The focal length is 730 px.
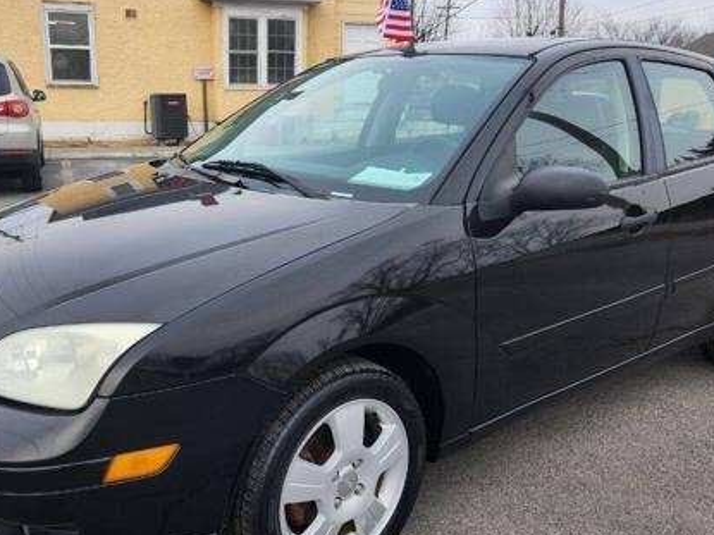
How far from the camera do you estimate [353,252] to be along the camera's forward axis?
2050 mm

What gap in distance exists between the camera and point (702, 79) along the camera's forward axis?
357 centimetres

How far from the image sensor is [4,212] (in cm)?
274

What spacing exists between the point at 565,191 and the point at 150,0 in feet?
48.1

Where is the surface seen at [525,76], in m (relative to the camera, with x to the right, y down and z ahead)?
(0.59, -0.68, 2.65)

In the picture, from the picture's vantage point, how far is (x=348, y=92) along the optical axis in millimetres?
3153

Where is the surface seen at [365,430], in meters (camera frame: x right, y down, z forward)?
(0.02, 0.48, 2.19)

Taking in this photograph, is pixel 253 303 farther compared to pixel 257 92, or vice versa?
pixel 257 92

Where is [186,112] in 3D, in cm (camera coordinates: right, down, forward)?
(-348, -317, 1470)

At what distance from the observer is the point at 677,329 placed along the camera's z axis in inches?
131

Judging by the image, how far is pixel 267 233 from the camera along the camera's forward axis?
6.88 ft

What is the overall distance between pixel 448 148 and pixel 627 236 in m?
0.84

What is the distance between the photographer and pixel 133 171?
3.18 meters

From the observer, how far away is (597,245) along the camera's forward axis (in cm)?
274

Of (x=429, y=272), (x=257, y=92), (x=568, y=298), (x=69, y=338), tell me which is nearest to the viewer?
(x=69, y=338)

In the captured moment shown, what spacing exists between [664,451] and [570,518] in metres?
0.74

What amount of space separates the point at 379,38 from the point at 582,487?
1550cm

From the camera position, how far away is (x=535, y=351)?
261 centimetres

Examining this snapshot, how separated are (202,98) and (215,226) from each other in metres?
14.4

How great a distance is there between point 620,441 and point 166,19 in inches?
566

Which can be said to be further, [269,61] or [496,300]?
[269,61]

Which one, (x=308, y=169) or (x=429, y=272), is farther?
(x=308, y=169)

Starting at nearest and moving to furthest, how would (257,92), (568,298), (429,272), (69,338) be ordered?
1. (69,338)
2. (429,272)
3. (568,298)
4. (257,92)
